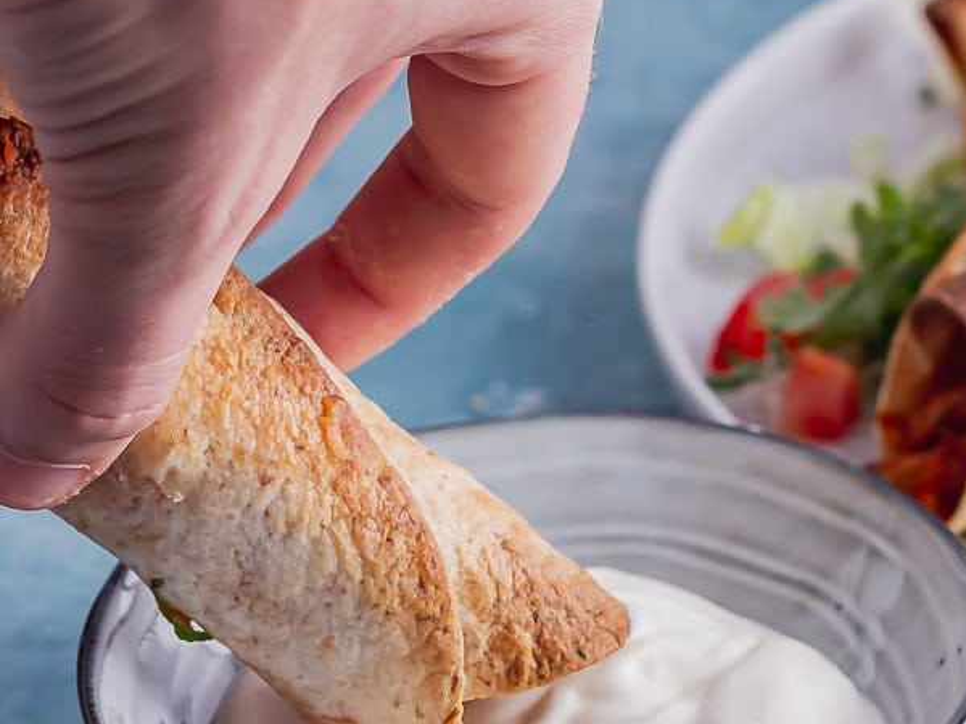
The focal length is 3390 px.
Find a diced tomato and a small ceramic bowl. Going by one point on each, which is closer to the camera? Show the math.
Diced tomato: at (751, 325), depth ≈ 57.9 cm
Small ceramic bowl: at (665, 531), depth ≈ 48.9 cm
Comparison: 48.9 < 57.9
Closer to the camera: small ceramic bowl
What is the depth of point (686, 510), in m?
0.49
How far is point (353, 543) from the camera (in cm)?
42.9
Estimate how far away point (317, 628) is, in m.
0.43
